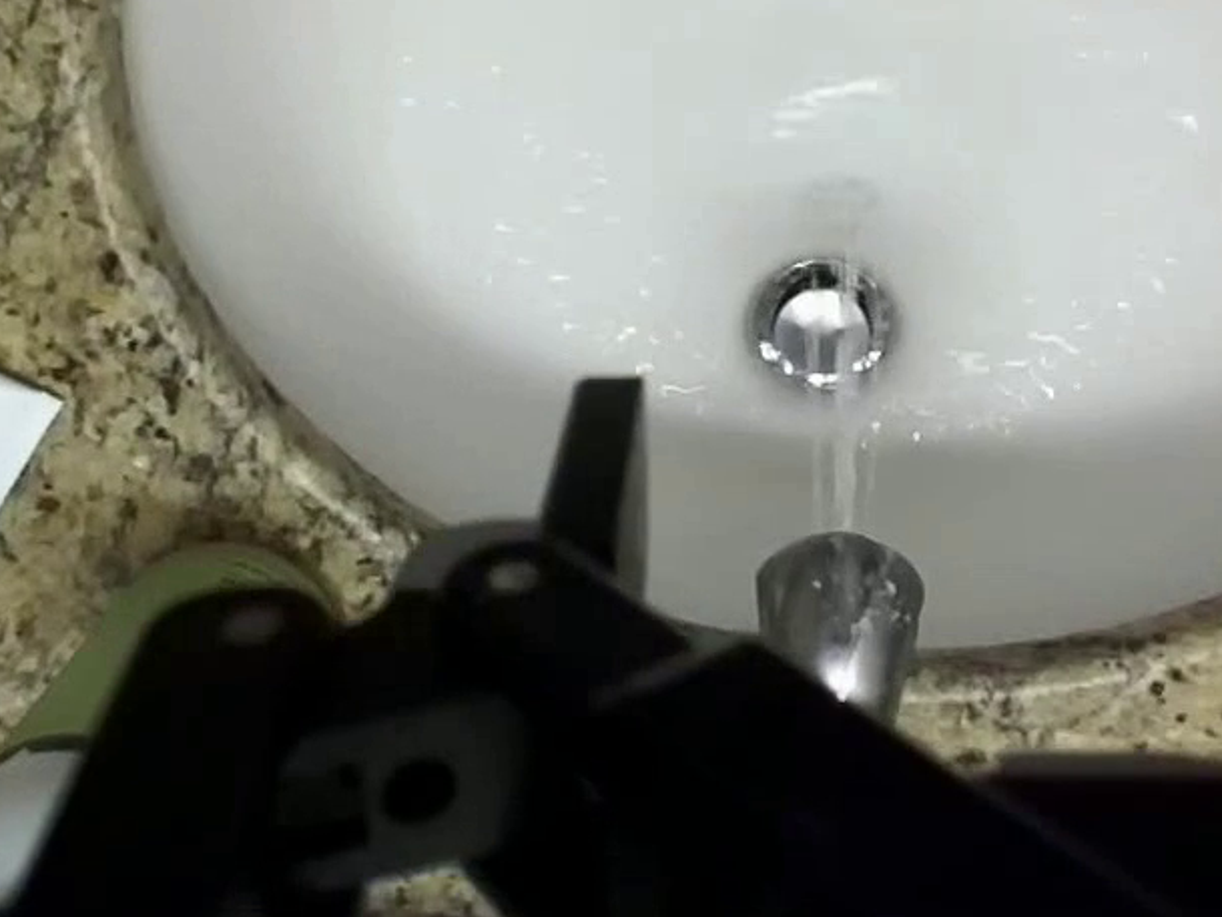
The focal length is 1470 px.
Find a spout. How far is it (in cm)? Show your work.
Location: (837, 588)
Opposite edges: (759, 570), (915, 648)
Size in pixels = sqrt((915 - 759)^2 + (648 - 570)^2) = 174 px
True size: about 4.3 cm
Depth = focal length * true size / size in pixels = 1470 * 4.3 / 174 = 36.3 cm
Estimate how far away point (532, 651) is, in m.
0.106
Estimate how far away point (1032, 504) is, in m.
0.431
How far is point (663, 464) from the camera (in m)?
0.433
